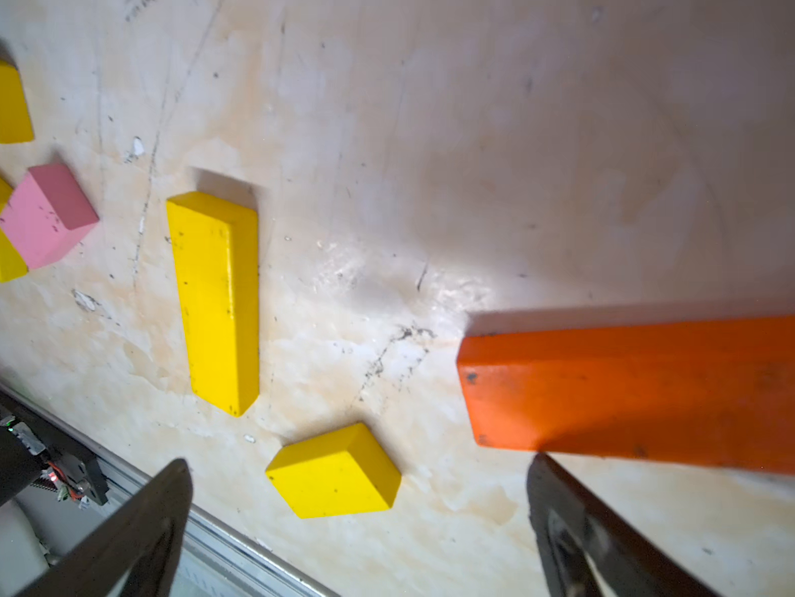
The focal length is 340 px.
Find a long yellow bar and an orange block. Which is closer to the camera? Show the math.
Long yellow bar: at (213, 226), depth: about 11.3 cm
Orange block: at (718, 393), depth: about 7.4 cm
Depths: 7.4 < 11.3
Answer: orange block
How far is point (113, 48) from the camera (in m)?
0.120
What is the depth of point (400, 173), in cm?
9.5
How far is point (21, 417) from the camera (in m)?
0.325
